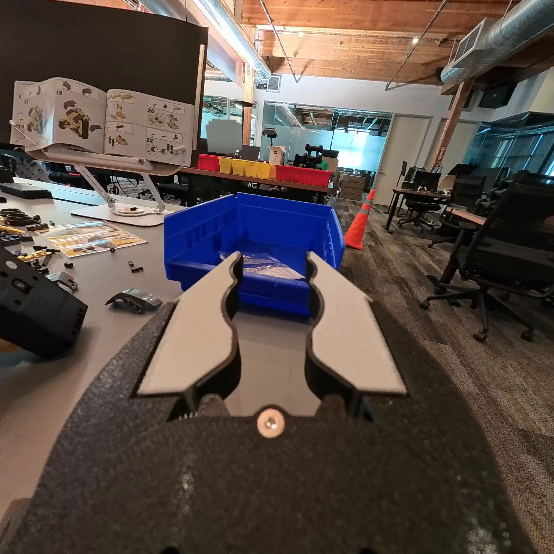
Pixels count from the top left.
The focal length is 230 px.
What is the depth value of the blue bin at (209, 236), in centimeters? In this image, the depth of the blue bin at (209, 236) is roughly 38.9cm.
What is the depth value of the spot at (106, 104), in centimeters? In this image, the depth of the spot at (106, 104) is roughly 48.4cm.
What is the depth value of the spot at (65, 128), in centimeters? In this image, the depth of the spot at (65, 128) is roughly 44.9cm.
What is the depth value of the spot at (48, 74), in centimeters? In this image, the depth of the spot at (48, 74) is roughly 47.1cm.
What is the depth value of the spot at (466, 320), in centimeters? In this image, the depth of the spot at (466, 320) is roughly 174.0cm.
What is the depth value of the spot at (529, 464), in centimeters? In this image, the depth of the spot at (529, 464) is roughly 87.3cm.
